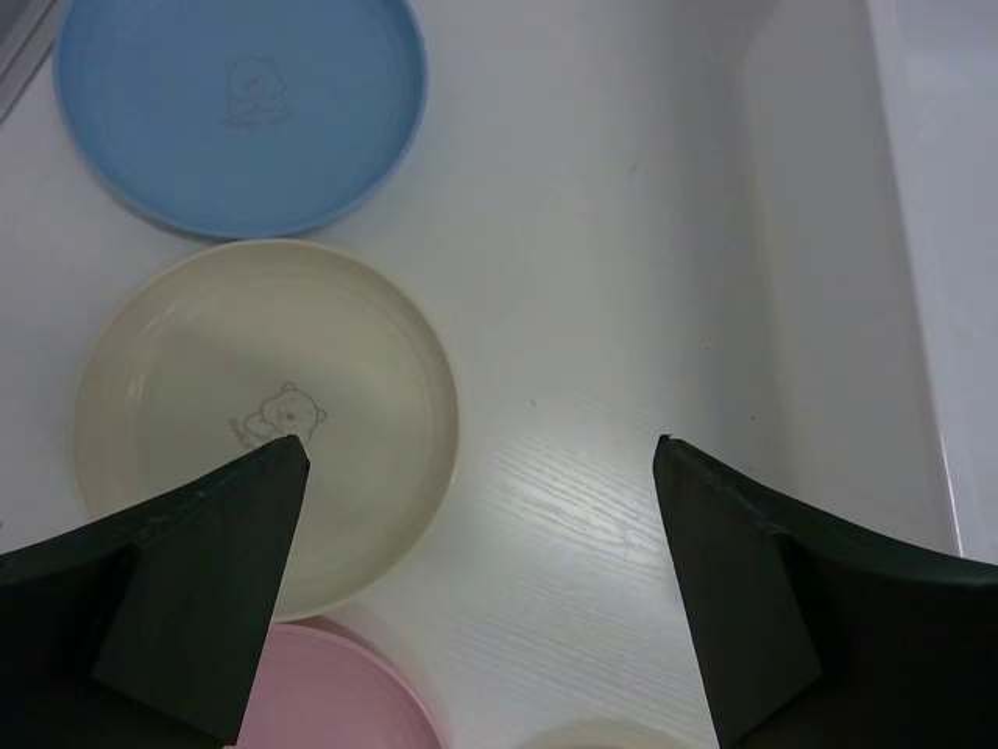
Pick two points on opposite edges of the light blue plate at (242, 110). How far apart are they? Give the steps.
Physical span ≈ 19.2 cm
Edge pixels: (66, 118), (420, 118)
Apparent span = 420 - 66 = 354 px
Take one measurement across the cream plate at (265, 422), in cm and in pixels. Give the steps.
Physical span ≈ 19.7 cm
Edge pixels: (109, 325), (438, 506)
Apparent span = sqrt((438 - 109)^2 + (506 - 325)^2) = 376 px
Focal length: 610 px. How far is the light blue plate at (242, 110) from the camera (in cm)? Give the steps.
Depth = focal length * physical span / apparent span = 610 * 19.2 / 354 = 33.1 cm
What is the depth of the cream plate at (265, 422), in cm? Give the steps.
Depth = focal length * physical span / apparent span = 610 * 19.7 / 376 = 32.0 cm
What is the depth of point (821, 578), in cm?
7.2
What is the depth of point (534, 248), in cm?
37.1
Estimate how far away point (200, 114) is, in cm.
35.3
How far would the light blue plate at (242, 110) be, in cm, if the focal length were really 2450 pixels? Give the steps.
Depth = focal length * physical span / apparent span = 2450 * 19.2 / 354 = 132.9 cm
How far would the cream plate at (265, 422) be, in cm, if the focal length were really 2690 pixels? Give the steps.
Depth = focal length * physical span / apparent span = 2690 * 19.7 / 376 = 140.9 cm
